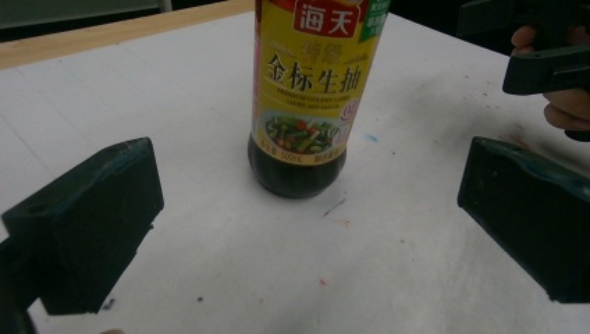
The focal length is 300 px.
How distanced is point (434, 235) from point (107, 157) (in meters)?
0.230

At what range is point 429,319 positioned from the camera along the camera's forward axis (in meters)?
0.189

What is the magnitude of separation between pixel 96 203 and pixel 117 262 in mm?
15

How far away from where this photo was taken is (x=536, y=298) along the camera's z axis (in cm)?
20.5

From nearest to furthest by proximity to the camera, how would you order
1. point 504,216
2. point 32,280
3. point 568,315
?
point 32,280 → point 504,216 → point 568,315

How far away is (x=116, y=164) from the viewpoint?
0.068 metres

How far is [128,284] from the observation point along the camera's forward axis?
0.174 m

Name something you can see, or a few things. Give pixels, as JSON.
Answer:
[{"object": "glossy label", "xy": [313, 77]}]

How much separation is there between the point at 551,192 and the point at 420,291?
0.523ft

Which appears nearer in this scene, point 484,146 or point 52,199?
point 52,199

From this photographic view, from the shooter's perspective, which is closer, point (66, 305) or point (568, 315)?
point (66, 305)

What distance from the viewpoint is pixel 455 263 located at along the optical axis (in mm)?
218

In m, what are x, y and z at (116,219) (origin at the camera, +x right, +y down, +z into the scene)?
(-0.040, 0.011, 0.066)

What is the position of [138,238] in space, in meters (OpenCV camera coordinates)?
(-0.039, 0.018, 0.074)

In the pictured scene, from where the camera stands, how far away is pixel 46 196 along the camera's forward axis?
0.183ft

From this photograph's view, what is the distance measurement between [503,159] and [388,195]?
188 mm

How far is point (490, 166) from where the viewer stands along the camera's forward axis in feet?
0.258

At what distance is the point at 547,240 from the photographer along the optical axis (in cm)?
6.6
